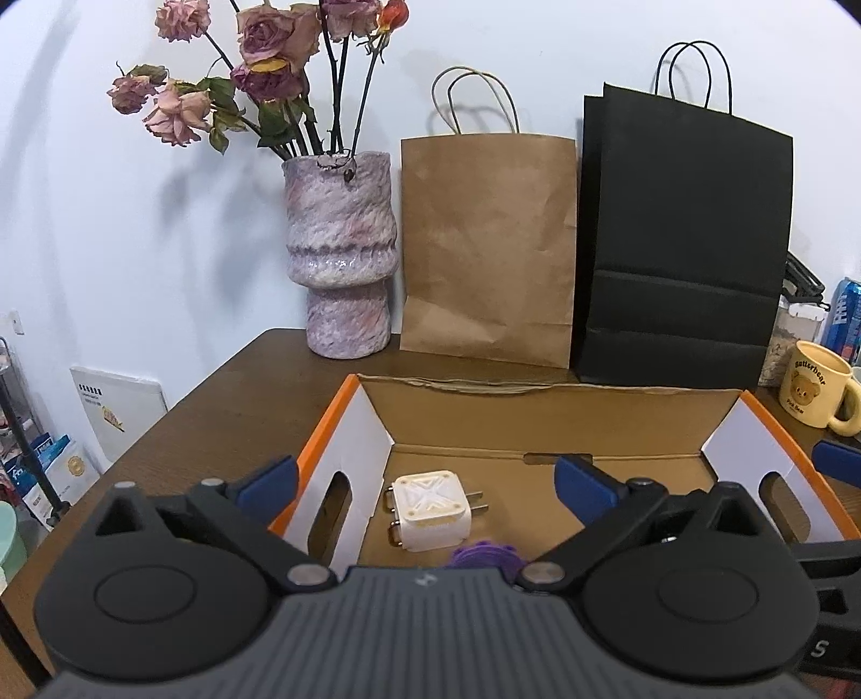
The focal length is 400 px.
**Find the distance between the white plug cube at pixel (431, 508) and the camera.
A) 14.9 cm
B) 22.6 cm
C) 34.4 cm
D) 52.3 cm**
B

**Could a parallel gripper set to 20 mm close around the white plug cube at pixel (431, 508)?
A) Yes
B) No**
B

